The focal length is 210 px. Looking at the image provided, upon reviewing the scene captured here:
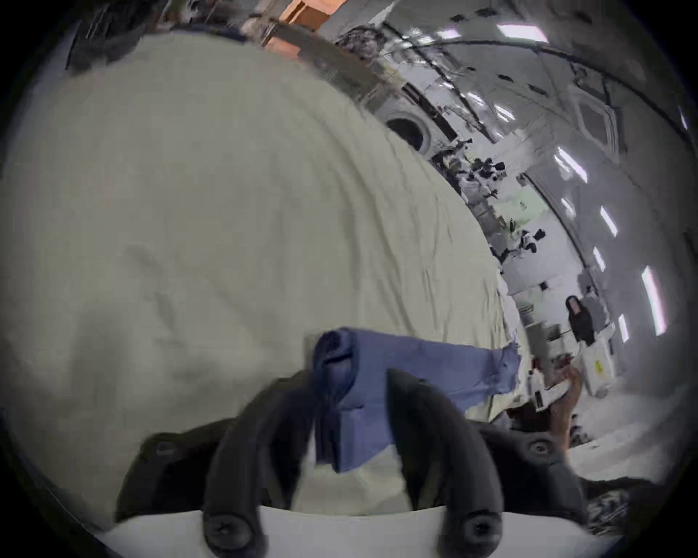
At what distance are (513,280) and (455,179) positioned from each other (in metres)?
2.73

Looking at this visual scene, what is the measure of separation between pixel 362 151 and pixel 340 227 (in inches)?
9.72

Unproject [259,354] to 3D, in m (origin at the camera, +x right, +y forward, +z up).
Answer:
(-0.060, 0.125, -0.050)

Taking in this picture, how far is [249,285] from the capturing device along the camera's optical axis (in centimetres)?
13.3

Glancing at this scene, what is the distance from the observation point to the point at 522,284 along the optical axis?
372.0 centimetres

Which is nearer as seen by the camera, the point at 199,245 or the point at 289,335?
the point at 199,245

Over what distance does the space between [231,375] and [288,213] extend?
0.468 ft

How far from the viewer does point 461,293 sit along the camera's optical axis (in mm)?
424

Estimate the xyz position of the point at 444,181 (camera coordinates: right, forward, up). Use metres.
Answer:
(0.483, 0.911, 0.499)

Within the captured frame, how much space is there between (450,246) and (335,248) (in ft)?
1.30

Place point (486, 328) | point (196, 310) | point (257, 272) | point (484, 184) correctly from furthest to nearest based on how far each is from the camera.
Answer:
point (484, 184), point (486, 328), point (257, 272), point (196, 310)

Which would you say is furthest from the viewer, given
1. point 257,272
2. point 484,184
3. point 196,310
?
point 484,184

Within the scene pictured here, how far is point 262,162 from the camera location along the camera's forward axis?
0.18 m

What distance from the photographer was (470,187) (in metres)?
3.85

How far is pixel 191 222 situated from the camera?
0.11m

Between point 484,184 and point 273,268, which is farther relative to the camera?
point 484,184

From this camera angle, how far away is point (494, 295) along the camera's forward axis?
0.68m

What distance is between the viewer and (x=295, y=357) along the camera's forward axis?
5.60 inches

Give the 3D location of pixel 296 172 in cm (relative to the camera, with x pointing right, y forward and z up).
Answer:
(-6.0, 21.0, 12.2)

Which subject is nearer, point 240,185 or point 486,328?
point 240,185

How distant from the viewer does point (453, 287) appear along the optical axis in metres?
0.40

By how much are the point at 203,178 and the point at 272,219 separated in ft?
0.24

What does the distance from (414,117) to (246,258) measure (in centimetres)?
157.2
